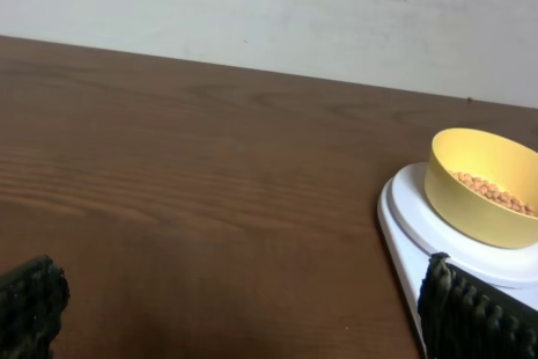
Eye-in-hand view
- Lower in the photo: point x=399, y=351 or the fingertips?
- point x=399, y=351
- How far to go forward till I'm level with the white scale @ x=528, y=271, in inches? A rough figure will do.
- ~6in
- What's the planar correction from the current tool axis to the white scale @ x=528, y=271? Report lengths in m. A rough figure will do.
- 0.22m right, 0.14m down
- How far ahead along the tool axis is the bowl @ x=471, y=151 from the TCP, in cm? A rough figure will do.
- ~25cm
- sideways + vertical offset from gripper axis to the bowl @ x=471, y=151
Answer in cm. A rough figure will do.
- 21cm right, 8cm down
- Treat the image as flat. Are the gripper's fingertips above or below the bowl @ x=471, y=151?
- below
